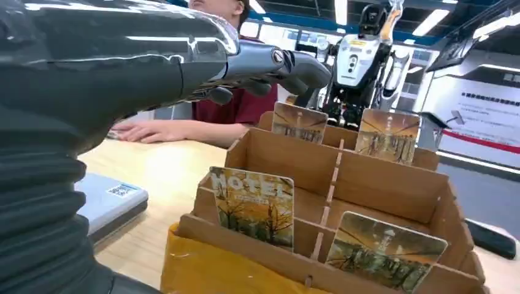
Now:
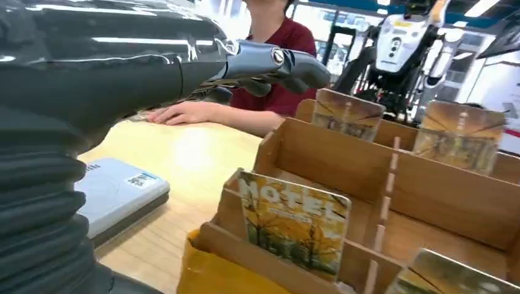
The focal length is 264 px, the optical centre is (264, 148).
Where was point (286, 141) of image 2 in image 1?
[251, 147]
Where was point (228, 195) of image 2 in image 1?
[203, 192]
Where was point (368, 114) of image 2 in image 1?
[316, 121]
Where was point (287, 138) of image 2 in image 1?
[251, 145]
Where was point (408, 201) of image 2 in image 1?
[353, 191]
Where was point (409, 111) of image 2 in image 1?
hidden
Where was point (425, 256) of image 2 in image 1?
[348, 216]
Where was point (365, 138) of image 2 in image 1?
[316, 141]
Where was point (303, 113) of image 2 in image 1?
[264, 123]
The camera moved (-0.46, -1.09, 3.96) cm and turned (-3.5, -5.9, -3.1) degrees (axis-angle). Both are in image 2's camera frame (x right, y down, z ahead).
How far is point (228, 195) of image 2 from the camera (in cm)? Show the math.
Match in image 1: (203, 192)
Lens distortion: small
With the camera's turn undone = (203, 192) rotated by (3.5, 5.9, 3.1) degrees = (230, 172)
Shift in y = 172 - 195 = -23 px
Pixels from centre = 172 - 148 = 24 px
Depth = (focal length · move down - pixels from centre · move ahead) / shift = (264 · (-1.09) - 24 · 3.96) / (-23) = (-287.76 - 95.04) / (-23) = -382.8 / (-23) = 16.6 cm
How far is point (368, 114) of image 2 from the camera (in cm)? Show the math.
Match in image 1: (316, 121)
Lens distortion: small
With the camera's turn undone = (316, 121) rotated by (3.5, 5.9, 3.1) degrees = (347, 107)
Shift in x = 347 - 368 = -21 px
Pixels from centre = 347 - 264 = 83 px
Depth = (focal length · move right - pixels from centre · move ahead) / shift = (264 · (-0.46) - 83 · 3.96) / (-21) = (-121.44 - 328.68) / (-21) = -450.12 / (-21) = 21.4 cm
